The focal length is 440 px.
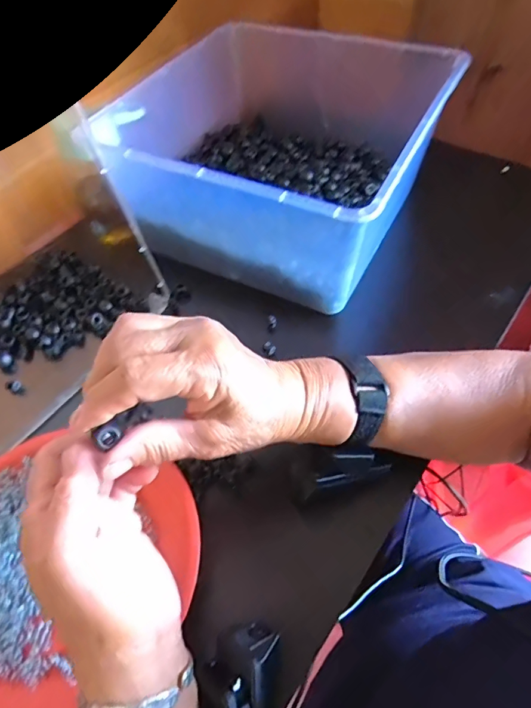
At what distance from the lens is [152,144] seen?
1.625 ft

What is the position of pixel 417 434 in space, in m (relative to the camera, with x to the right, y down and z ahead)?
(0.105, 0.056, 0.303)

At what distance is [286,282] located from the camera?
43.8 cm

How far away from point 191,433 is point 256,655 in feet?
0.40

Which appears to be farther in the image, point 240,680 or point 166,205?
point 166,205

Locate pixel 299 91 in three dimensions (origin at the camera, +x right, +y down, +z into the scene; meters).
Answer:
(0.043, -0.332, 0.552)

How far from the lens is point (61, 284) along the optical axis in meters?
0.47

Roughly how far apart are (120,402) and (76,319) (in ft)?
0.88

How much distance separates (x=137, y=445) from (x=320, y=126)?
19.89 inches

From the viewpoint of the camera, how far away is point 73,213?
554 millimetres

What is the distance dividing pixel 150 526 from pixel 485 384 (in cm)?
26.6

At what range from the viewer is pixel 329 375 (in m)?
0.29

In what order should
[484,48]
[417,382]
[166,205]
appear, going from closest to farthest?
[417,382]
[166,205]
[484,48]

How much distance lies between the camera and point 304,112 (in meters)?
0.57

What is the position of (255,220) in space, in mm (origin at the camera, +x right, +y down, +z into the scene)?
(-9, -116, 379)

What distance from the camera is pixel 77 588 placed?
7.64 inches

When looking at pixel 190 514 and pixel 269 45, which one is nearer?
pixel 190 514

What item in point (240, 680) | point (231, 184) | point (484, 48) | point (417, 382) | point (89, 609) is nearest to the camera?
point (89, 609)

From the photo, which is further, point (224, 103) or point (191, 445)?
point (224, 103)

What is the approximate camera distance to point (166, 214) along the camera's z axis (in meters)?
0.44

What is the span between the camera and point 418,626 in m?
0.35

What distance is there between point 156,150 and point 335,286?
0.884ft

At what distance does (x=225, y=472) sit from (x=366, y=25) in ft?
2.67
